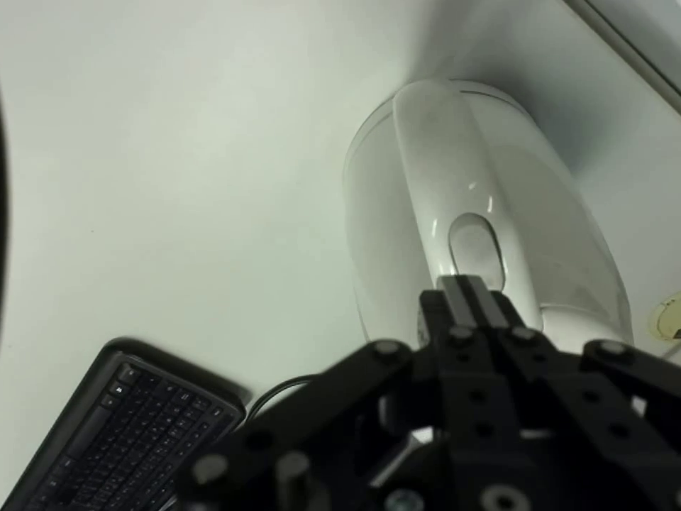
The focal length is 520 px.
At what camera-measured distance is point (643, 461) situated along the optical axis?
0.251 feet

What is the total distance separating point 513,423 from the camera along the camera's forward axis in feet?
0.292

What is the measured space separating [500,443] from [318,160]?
34.4 centimetres

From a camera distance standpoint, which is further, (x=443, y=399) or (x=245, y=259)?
(x=245, y=259)

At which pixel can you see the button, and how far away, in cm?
(477, 245), 18.3 cm

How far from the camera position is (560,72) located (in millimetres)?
367

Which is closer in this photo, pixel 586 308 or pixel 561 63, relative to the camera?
pixel 586 308

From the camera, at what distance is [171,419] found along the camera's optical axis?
550 mm

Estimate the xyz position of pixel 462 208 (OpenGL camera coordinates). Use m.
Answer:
(0.044, 0.017, -0.187)

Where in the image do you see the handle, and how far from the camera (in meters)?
(445, 159), 0.200 meters

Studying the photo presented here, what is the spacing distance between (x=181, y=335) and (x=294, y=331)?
11.0 cm

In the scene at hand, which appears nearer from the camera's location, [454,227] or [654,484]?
[654,484]

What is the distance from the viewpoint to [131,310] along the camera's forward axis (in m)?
0.497

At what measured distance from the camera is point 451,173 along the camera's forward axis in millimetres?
195

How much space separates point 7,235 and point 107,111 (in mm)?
153

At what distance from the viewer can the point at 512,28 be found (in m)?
0.351

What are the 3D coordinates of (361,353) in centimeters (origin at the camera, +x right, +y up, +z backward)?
(0.5, -2.3, -12.0)

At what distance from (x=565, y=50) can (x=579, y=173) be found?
0.101 metres

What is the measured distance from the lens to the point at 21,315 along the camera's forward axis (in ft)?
1.645
